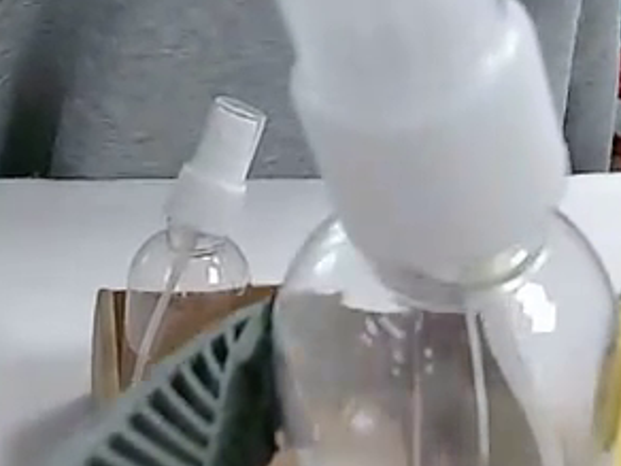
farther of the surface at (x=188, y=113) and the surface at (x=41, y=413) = surface at (x=188, y=113)
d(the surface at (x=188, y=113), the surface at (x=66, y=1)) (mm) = 89
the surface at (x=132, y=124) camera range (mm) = 542
